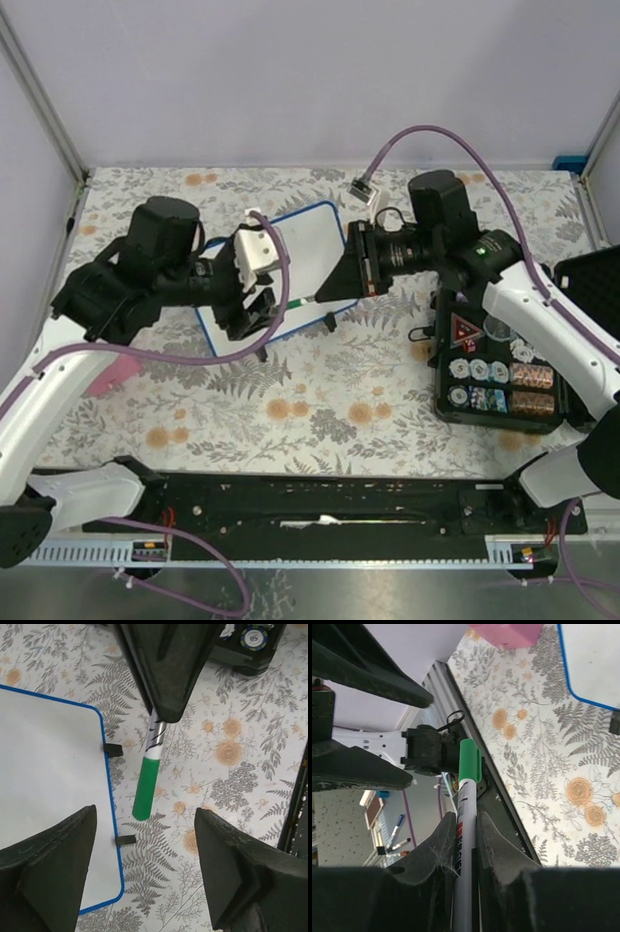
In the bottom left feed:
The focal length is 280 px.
What's the lateral misalignment of the whiteboard near 27,778 relative to the jaws?
146 mm left.
Along the gripper's forward direction, how far do the fingertips have left to the floral cloth near 233,752?
234 mm.
what depth is the marker near 146,784 at
174 mm.
What's the approach-axis offset to the whiteboard near 27,778 from the fingertips?
141 mm.
sideways move needed to align with the marker near 146,784?
2 mm right.
